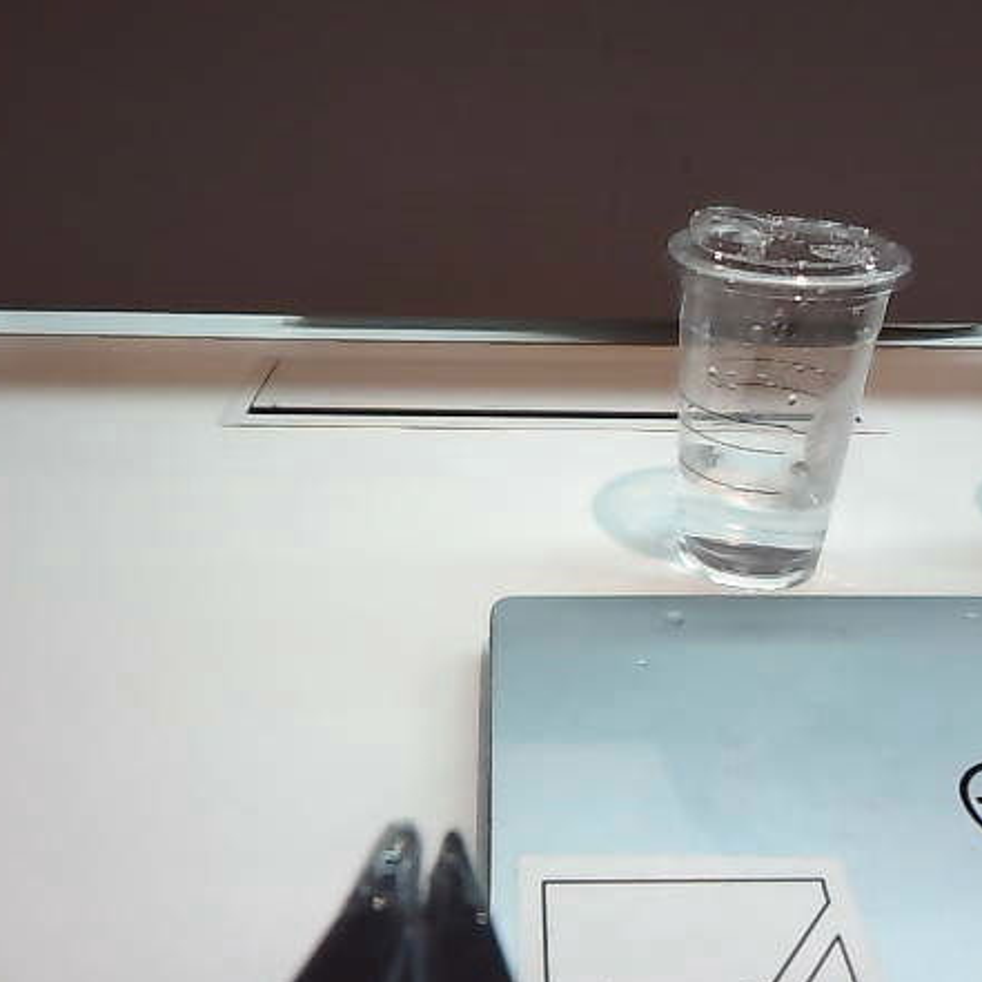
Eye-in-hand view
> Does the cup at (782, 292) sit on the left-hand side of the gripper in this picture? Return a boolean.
false
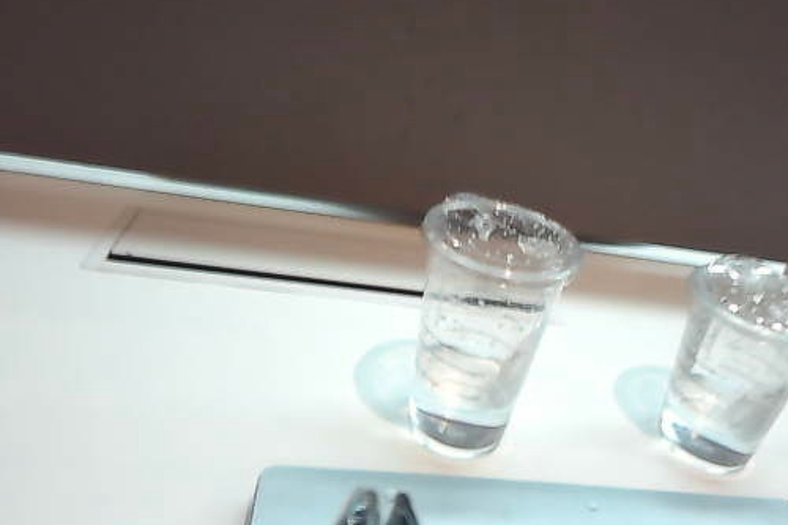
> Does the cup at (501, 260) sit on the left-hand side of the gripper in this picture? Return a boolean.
false
